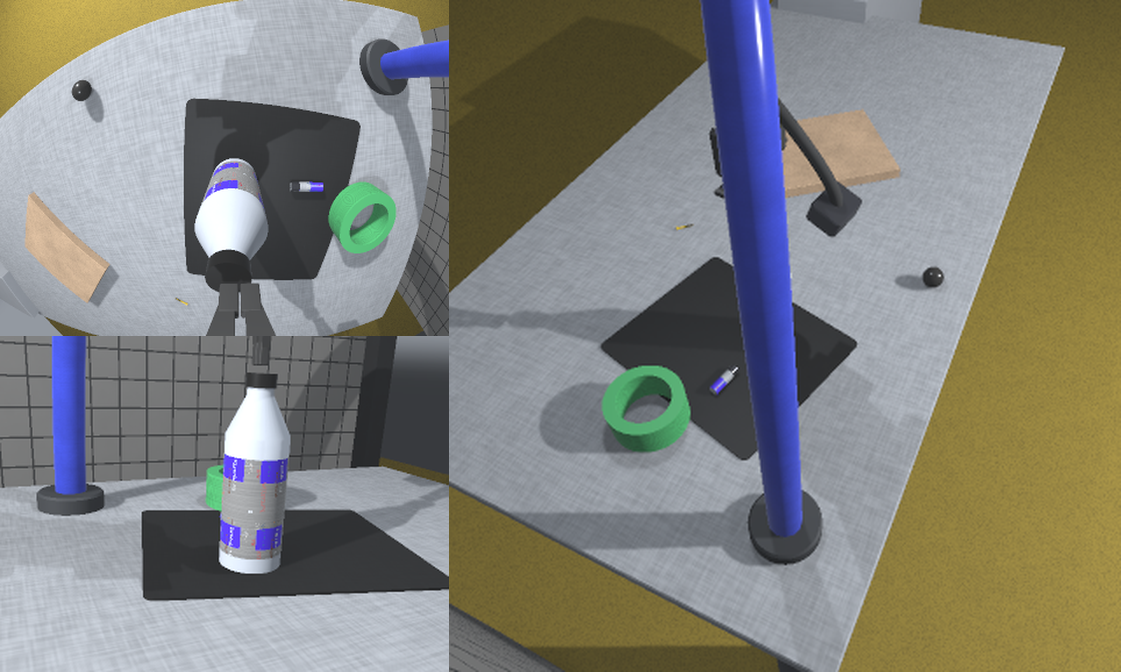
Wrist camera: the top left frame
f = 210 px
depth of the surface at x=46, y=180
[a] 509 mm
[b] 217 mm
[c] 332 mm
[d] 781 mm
c

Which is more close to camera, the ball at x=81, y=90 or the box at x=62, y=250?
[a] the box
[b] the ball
b

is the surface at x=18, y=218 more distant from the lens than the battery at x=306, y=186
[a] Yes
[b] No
a

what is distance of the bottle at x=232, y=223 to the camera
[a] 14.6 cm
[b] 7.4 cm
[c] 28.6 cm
a

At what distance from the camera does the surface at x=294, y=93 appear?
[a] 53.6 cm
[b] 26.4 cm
b

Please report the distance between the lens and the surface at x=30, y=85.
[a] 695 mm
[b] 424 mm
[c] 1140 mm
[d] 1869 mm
c

